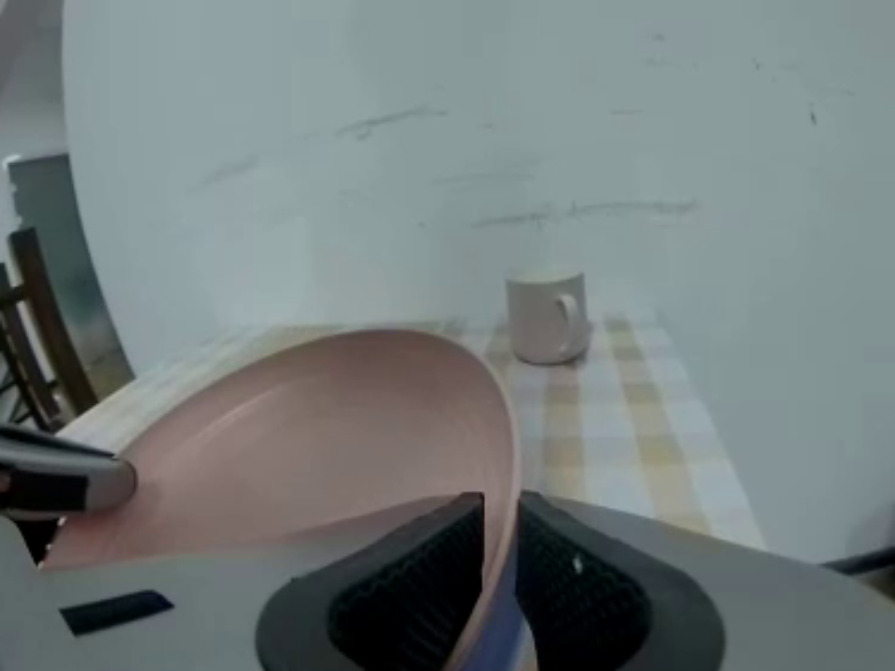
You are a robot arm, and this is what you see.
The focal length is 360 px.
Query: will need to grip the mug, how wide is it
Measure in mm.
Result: 77
